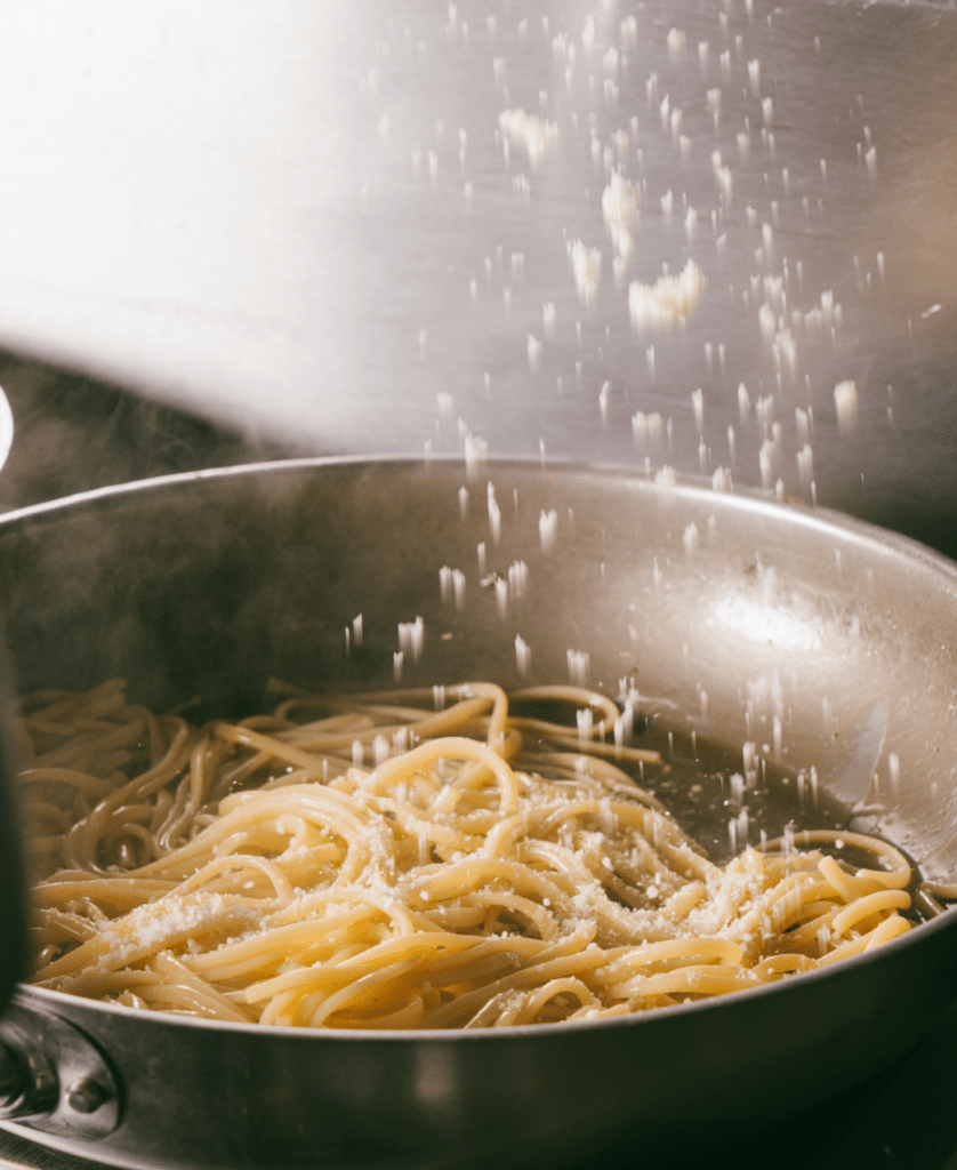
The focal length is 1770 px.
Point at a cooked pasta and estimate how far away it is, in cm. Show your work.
Location: (403, 865)
Edge pixels: (32, 836), (902, 907)
Span in the image = sqrt((902 - 32)^2 + (907 - 836)^2) = 873 px
Actual span: about 21.5 cm
Distance from the camera = focal length * actual span / span in the image = 1770 * 21.5 / 873 = 43.6 cm
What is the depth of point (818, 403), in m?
0.561
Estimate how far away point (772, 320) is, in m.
0.566
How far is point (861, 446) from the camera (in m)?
0.551
